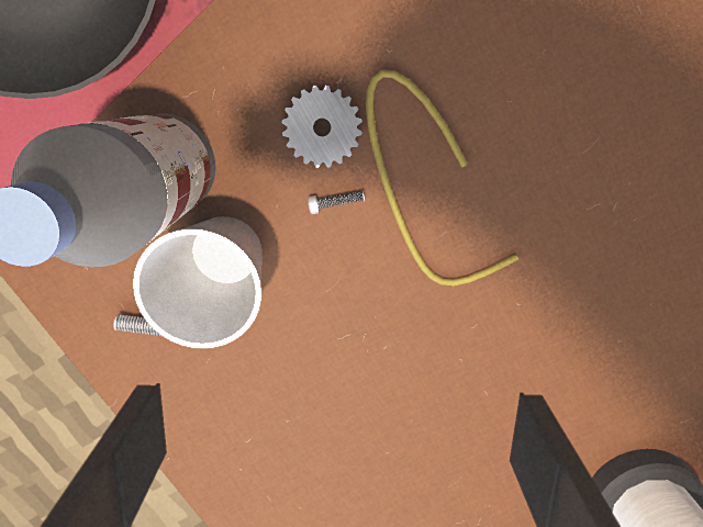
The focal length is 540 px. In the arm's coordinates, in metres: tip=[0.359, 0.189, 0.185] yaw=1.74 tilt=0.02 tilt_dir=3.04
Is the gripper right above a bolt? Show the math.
Bolt: at (333, 201)
Spot straight below the gripper: (344, 189)
Error right in the image: about -0.007 m
Error up in the image: about -0.007 m
Image right, in the arm's axes = (cos(yaw), sin(yaw)) = (cos(1.74), sin(1.74)) = (-0.168, 0.986)
Image up, in the arm's axes = (-sin(yaw), cos(yaw)) = (-0.986, -0.168)
Move = error right * image right + error up * image up = -0.007 * (-0.168, 0.986) + (-0.007) * (-0.986, -0.168) = (0.008, -0.006) m
New position = tip + move = (0.359, 0.189) + (0.008, -0.006) = (0.367, 0.183) m
Distance to move = sqrt(0.008^2 + (-0.006)^2) = 0.010 m
Lined up (within 0.02 m)? 0.010 < 0.02, so yes
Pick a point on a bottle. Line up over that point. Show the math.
Bottle: at (102, 189)
Spot straight below the gripper: (344, 189)
Error right in the image: about -0.102 m
Error up in the image: about 0.022 m
Image right, in the arm's axes = (cos(yaw), sin(yaw)) = (cos(1.74), sin(1.74)) = (-0.168, 0.986)
Image up, in the arm's axes = (-sin(yaw), cos(yaw)) = (-0.986, -0.168)
Move = error right * image right + error up * image up = -0.102 * (-0.168, 0.986) + 0.022 * (-0.986, -0.168) = (-0.005, -0.104) m
New position = tip + move = (0.359, 0.189) + (-0.005, -0.104) = (0.354, 0.085) m
Distance to move = sqrt((-0.005)^2 + (-0.104)^2) = 0.104 m
Lined up before the move (within 0.02 m)? 0.104 >= 0.02, so no
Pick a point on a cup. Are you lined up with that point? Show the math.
Cup: at (201, 282)
Spot straight below the gripper: (344, 189)
Error right in the image: about -0.097 m
Error up in the image: about -0.066 m
Image right, in the arm's axes = (cos(yaw), sin(yaw)) = (cos(1.74), sin(1.74)) = (-0.168, 0.986)
Image up, in the arm's axes = (-sin(yaw), cos(yaw)) = (-0.986, -0.168)
Move = error right * image right + error up * image up = -0.097 * (-0.168, 0.986) + (-0.066) * (-0.986, -0.168) = (0.081, -0.085) m
New position = tip + move = (0.359, 0.189) + (0.081, -0.085) = (0.440, 0.104) m
Distance to move = sqrt(0.081^2 + (-0.085)^2) = 0.117 m
Lined up (within 0.02 m)? 0.117 >= 0.02, so no
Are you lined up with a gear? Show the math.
Gear: at (305, 130)
Spot straight below the gripper: (344, 189)
Error right in the image: about -0.026 m
Error up in the image: about 0.040 m
Image right, in the arm's axes = (cos(yaw), sin(yaw)) = (cos(1.74), sin(1.74)) = (-0.168, 0.986)
Image up, in the arm's axes = (-sin(yaw), cos(yaw)) = (-0.986, -0.168)
Move = error right * image right + error up * image up = -0.026 * (-0.168, 0.986) + 0.040 * (-0.986, -0.168) = (-0.035, -0.032) m
New position = tip + move = (0.359, 0.189) + (-0.035, -0.032) = (0.324, 0.157) m
Distance to move = sqrt((-0.035)^2 + (-0.032)^2) = 0.047 m
Lined up (within 0.02 m)? 0.047 >= 0.02, so no
